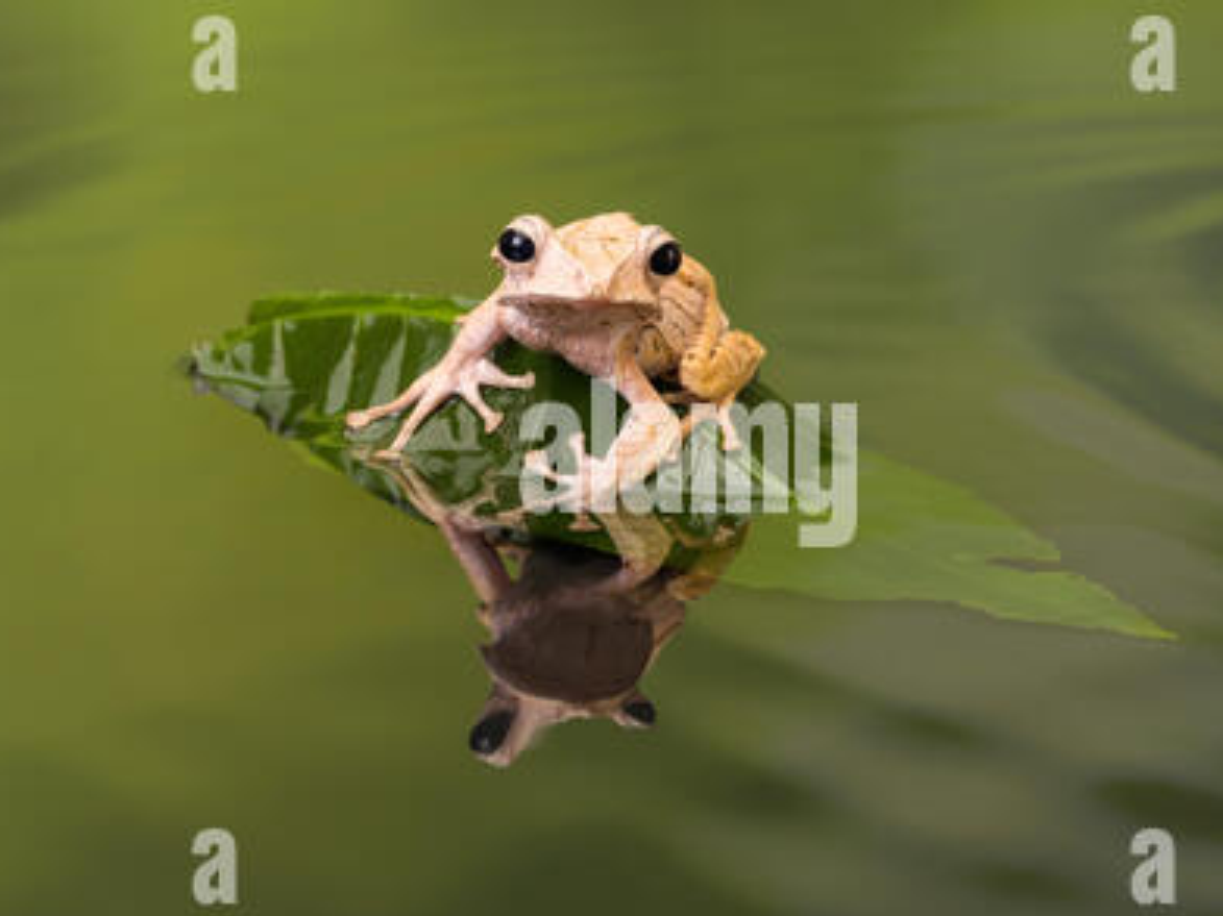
From where the picture was taken, the frog near (598,336) is about 38.8 cm away.
